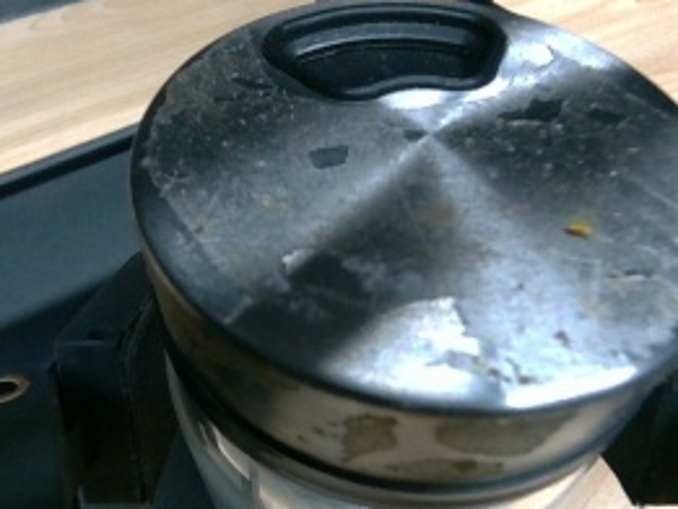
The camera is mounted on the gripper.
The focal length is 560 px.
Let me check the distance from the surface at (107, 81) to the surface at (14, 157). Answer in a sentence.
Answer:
The distance separating the surface at (107, 81) and the surface at (14, 157) is roughly 70 millimeters.
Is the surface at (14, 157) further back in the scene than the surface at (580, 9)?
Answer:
No.
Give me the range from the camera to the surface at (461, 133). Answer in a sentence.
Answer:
The surface at (461, 133) sits 74 millimeters from the camera.
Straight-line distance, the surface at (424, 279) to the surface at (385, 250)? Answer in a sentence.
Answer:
A straight line from the surface at (424, 279) to the surface at (385, 250) would be 5 millimeters long.
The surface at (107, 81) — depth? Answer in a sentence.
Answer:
Judging by eye, the surface at (107, 81) is 307 millimeters from the camera.
